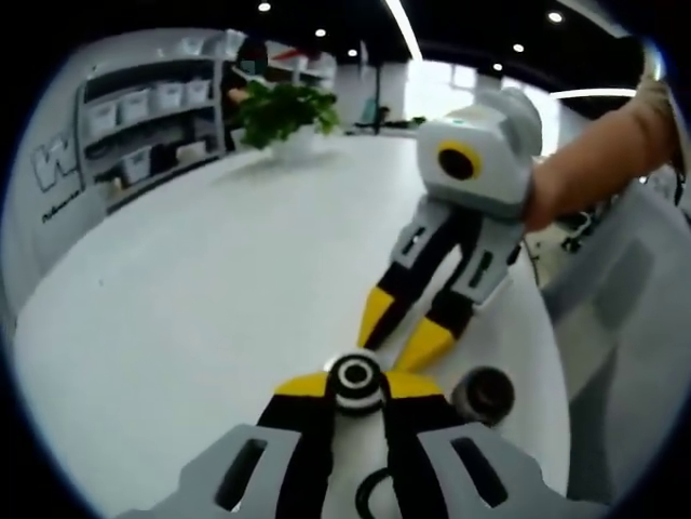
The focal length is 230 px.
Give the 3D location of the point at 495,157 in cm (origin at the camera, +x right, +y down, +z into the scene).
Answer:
(7.6, -5.8, 9.6)

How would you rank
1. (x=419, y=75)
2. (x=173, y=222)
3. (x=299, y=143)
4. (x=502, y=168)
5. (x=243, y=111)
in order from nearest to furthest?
(x=502, y=168), (x=173, y=222), (x=243, y=111), (x=299, y=143), (x=419, y=75)

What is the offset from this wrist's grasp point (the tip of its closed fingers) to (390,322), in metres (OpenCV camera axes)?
(0.021, -0.020, 0.036)

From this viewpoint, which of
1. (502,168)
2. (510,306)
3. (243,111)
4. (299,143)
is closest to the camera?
(502,168)

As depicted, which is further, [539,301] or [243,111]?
[243,111]

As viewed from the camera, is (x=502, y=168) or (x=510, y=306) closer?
(x=502, y=168)

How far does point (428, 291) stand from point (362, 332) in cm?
8.8

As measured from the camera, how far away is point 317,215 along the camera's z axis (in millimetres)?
335

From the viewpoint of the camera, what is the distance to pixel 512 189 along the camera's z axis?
102 mm

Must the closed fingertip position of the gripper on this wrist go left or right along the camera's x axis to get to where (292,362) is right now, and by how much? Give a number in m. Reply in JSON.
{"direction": "left", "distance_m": 0.047}

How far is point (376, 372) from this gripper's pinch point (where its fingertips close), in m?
0.012

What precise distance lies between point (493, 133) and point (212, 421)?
23.9 cm

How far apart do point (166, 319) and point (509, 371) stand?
0.307 meters

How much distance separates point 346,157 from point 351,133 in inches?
46.42

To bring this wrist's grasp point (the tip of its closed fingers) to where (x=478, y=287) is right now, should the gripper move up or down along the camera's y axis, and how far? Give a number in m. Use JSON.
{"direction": "up", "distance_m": 0.046}

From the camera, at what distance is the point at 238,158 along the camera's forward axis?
86.8 centimetres

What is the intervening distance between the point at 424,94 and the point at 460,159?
5188mm

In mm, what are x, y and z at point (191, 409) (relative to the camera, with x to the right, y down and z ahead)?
(-113, 100, 106)

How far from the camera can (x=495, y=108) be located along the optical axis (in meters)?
0.094

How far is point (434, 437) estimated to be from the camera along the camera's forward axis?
5.1 centimetres

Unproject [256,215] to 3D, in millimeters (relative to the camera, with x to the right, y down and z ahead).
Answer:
(-158, -81, 344)

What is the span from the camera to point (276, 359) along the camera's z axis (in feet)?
0.489

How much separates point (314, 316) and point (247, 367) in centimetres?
6.9

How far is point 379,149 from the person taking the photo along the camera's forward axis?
35.43 inches

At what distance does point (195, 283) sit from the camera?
8.25 inches

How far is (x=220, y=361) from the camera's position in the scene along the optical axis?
0.142 m

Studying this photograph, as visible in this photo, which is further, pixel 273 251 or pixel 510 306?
pixel 273 251
